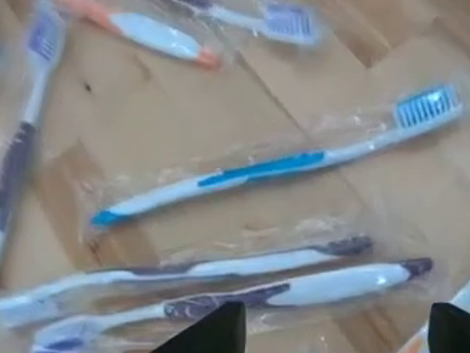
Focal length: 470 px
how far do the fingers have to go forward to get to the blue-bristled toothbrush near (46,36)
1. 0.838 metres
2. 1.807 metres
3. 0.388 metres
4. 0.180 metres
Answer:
4.
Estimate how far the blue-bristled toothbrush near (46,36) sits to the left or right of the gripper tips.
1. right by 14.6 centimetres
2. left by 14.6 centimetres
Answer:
2.
